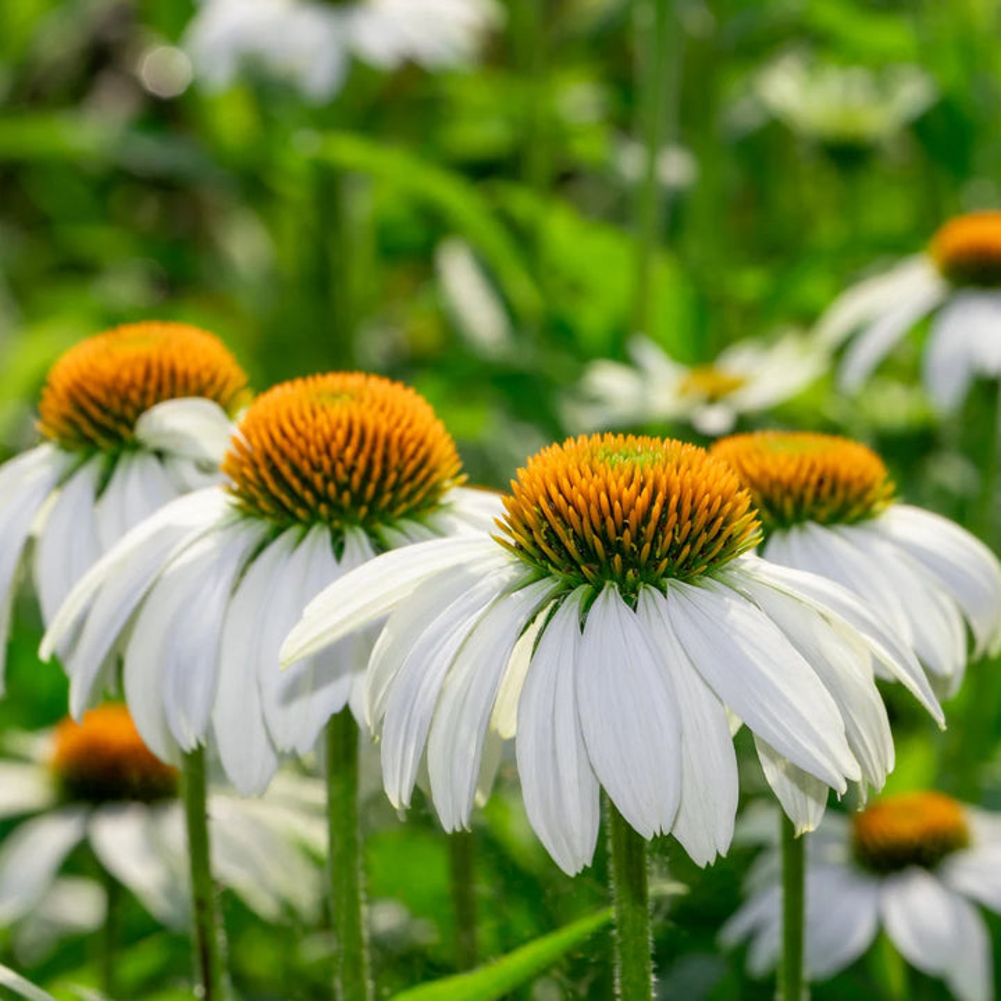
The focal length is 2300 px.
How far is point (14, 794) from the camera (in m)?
0.465
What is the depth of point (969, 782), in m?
0.481
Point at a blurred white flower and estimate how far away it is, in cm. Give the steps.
Position in the image: (693, 384)
Edges: (565, 406), (826, 364)
Apparent span = sqrt((826 - 565)^2 + (406 - 364)^2) = 264 px
Physical span: about 6.5 cm
Distance from the camera = focal length * physical span / apparent span = 2300 * 6.5 / 264 = 56.6 cm
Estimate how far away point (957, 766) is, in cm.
48.9
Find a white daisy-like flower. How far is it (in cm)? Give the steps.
Position in the image: (611, 652)
Edges: (294, 630), (916, 669)
Apparent span = sqrt((916 - 294)^2 + (669 - 630)^2) = 623 px
Physical span: about 7.8 cm
Distance from the camera = focal length * physical span / apparent span = 2300 * 7.8 / 623 = 28.8 cm
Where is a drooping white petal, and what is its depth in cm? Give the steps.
Position in the image: (556, 745)
Edges: (556, 609), (567, 873)
Apparent span = sqrt((567 - 556)^2 + (873 - 609)^2) = 264 px
Physical span: about 3.2 cm
Distance from the camera = focal length * physical span / apparent span = 2300 * 3.2 / 264 = 27.9 cm
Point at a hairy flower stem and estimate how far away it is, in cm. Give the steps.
Position in the image: (630, 909)
Edges: (609, 802), (637, 1000)
Apparent span = sqrt((637 - 609)^2 + (1000 - 802)^2) = 200 px
Physical span: about 2.5 cm
Distance from the camera = focal length * physical span / apparent span = 2300 * 2.5 / 200 = 28.8 cm
